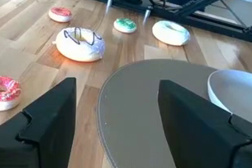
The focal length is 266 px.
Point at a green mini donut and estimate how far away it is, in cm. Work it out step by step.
Location: (126, 24)
Edge pixels: (114, 25), (136, 25)
Apparent span = 136 − 114 = 22 px
True span ≈ 5.2 cm
Depth = focal length × true span ÷ apparent span = 266 × 5.2 ÷ 22 = 62.9 cm
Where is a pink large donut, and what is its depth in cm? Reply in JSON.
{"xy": [2, 96], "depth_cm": 29.6}
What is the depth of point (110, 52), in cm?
48.6
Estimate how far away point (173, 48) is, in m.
0.56
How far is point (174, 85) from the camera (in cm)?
9.9
